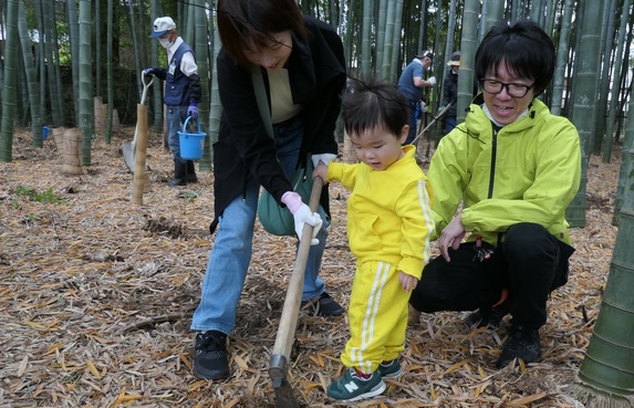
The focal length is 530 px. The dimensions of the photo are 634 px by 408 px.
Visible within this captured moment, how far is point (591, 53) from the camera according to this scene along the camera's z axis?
3504 mm

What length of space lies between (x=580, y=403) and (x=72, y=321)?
1.99m

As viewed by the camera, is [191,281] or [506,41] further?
[191,281]

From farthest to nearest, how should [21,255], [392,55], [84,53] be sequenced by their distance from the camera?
[392,55], [84,53], [21,255]

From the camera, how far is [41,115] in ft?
24.4

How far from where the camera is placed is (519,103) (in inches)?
73.5

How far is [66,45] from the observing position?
569 inches

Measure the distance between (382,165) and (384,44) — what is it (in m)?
5.29

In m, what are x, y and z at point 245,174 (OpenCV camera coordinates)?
(-0.27, -0.11, 1.99)

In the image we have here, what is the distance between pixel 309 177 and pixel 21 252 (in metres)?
1.85

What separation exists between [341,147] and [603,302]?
7.74 m

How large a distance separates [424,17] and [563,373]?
9044mm

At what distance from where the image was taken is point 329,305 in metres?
2.37

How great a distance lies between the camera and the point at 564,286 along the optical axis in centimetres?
273

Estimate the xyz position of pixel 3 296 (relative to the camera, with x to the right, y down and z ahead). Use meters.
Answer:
(-1.43, 0.43, 2.43)

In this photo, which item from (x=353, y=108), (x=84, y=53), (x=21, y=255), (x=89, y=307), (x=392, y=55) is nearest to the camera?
(x=353, y=108)

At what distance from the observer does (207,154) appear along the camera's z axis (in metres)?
6.39

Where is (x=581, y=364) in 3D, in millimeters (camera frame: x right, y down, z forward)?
(923, 559, 1797)

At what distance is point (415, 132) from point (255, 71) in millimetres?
6444

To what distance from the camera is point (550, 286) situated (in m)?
1.88

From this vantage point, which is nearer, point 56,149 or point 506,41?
point 506,41

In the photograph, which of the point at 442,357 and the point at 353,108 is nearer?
the point at 353,108

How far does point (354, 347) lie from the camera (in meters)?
1.69
